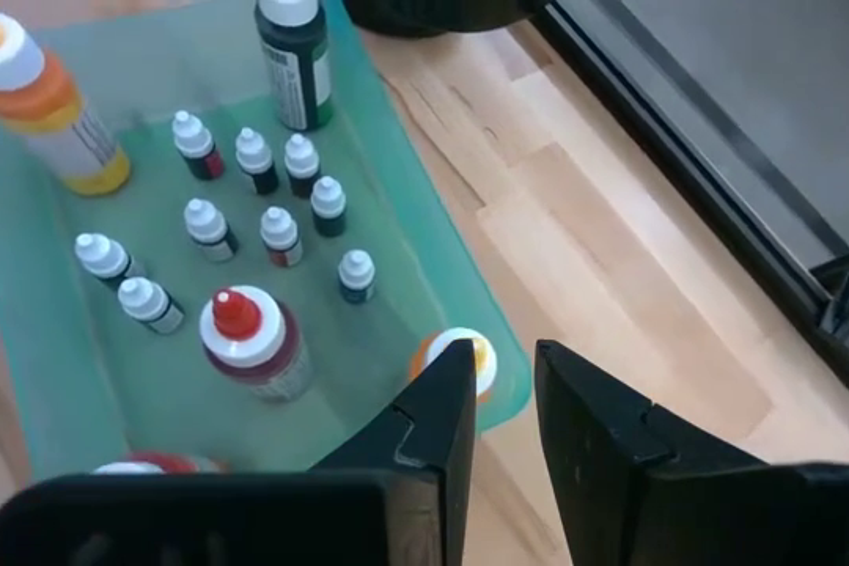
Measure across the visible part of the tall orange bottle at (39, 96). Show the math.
Real size: about 3.6 cm
Opposite edges: (9, 129), (65, 69)
Apparent size = sqrt((65 - 9)^2 + (129 - 69)^2) = 82 px
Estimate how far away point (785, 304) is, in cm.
33.8
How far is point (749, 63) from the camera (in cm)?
172.1
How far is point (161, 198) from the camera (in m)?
0.288
